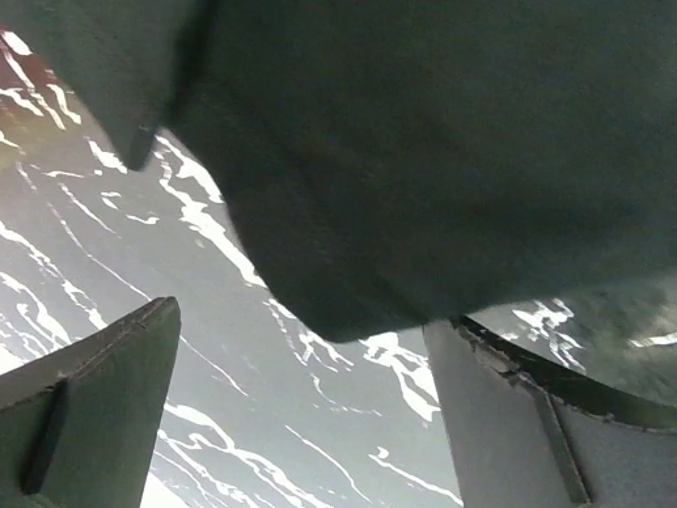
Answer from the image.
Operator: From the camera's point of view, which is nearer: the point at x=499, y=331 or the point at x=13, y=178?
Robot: The point at x=499, y=331
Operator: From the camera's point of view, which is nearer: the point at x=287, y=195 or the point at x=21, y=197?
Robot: The point at x=287, y=195
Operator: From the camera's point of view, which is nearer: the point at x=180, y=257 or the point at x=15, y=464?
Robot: The point at x=15, y=464
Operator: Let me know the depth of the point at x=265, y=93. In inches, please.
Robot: 5.1 inches
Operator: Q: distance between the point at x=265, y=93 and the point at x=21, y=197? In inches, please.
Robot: 5.2 inches
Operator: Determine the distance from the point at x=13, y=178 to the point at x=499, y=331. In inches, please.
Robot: 7.4 inches
